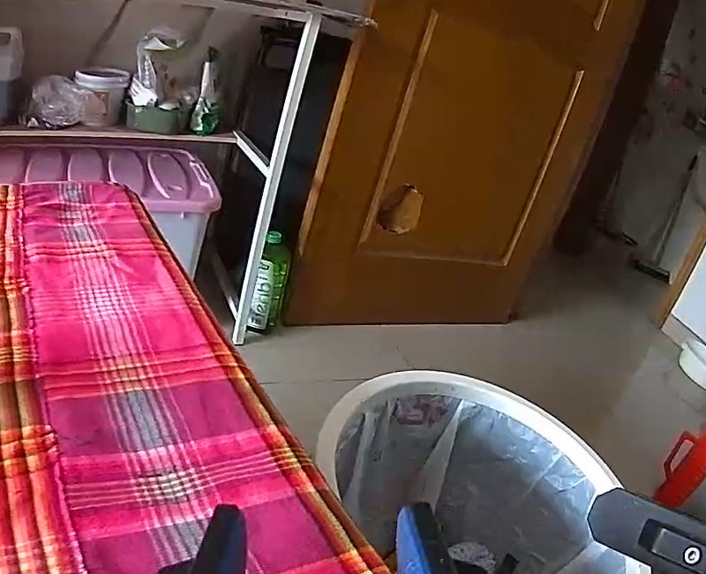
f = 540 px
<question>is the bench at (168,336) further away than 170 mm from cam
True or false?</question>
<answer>true</answer>
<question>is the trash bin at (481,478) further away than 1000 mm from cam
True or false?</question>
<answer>false</answer>
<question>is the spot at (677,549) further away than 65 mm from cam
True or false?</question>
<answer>true</answer>
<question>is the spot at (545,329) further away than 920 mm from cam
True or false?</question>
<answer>true</answer>
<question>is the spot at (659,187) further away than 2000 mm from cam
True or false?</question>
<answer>true</answer>
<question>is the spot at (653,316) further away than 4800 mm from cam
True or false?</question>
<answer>false</answer>
